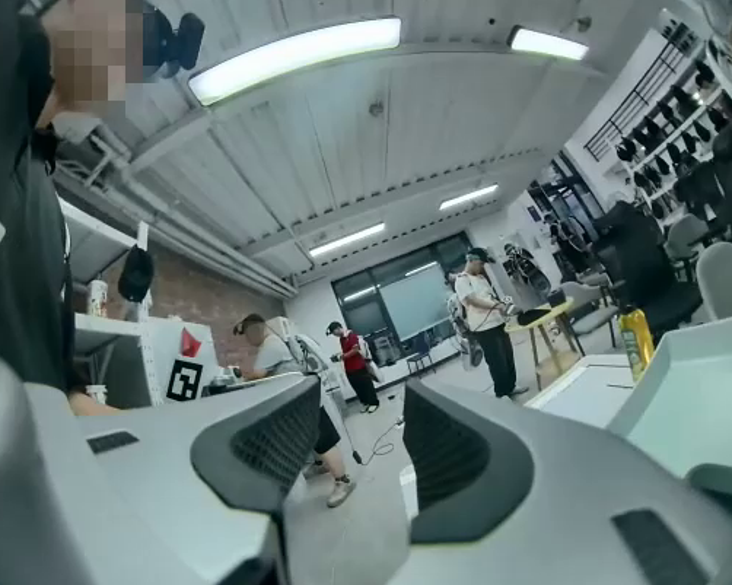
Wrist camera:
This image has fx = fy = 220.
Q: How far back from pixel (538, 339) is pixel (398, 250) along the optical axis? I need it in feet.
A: ~5.8 feet
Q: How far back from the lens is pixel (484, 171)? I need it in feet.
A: ~10.0 feet
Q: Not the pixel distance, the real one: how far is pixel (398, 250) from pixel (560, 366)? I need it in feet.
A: ~11.8 feet
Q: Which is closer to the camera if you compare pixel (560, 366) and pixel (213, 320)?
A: pixel (560, 366)
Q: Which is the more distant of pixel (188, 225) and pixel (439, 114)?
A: pixel (439, 114)
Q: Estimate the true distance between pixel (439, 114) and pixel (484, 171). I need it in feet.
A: ~5.3 feet
